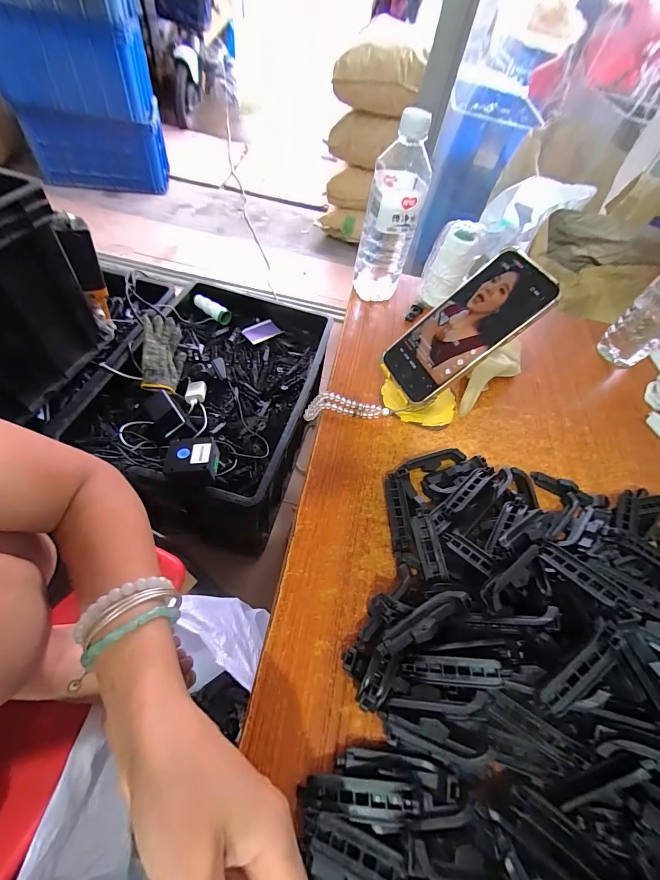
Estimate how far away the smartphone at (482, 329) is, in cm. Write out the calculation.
Edges: (394, 382), (540, 268)
Actual size parallel to the image plane ~ 18.9 cm
Apparent size = sqrt((540 - 394)**2 + (382 - 268)**2) = 185 px
Focal length ~ 350 px
Distance = focal length * actual size / apparent size = 350 * 18.9 / 185 = 35.8 cm
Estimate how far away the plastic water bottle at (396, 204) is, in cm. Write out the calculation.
Edges: (417, 107), (375, 302)
Actual size parallel to the image plane ~ 26.7 cm
Apparent size = sqrt((417 - 375)**2 + (302 - 107)**2) = 199 px
Distance = focal length * actual size / apparent size = 350 * 26.7 / 199 = 47.0 cm
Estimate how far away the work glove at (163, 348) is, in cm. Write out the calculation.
Edges: (161, 314), (160, 389)
Actual size parallel to the image plane ~ 17.4 cm
Apparent size = sqrt((161 - 160)**2 + (389 - 314)**2) = 75 px
Distance = focal length * actual size / apparent size = 350 * 17.4 / 75 = 81.2 cm
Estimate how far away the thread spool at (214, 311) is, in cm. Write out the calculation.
Edges: (193, 297), (230, 320)
Actual size parallel to the image plane ~ 12.2 cm
Apparent size = sqrt((230 - 193)**2 + (320 - 297)**2) = 44 px
Distance = focal length * actual size / apparent size = 350 * 12.2 / 44 = 97.0 cm
